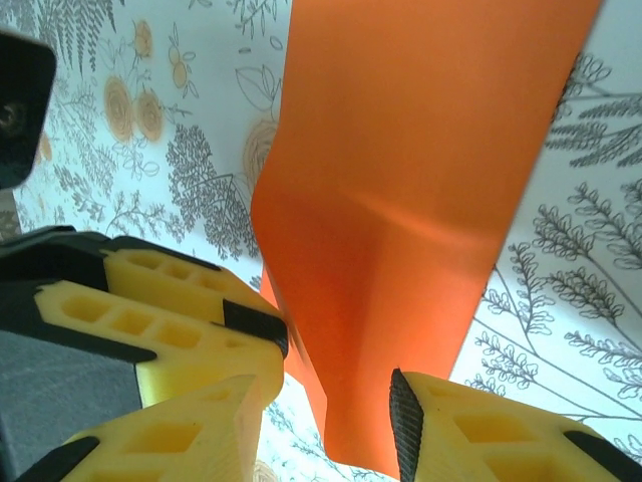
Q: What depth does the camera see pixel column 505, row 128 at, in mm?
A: 102 mm
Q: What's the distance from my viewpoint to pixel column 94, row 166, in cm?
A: 29.6 cm
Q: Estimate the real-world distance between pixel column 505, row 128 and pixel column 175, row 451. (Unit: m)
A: 0.105 m
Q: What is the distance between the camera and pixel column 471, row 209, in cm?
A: 11.3 cm
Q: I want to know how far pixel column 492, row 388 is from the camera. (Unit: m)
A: 0.122 m
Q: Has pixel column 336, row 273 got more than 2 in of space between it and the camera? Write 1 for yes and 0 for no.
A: 1
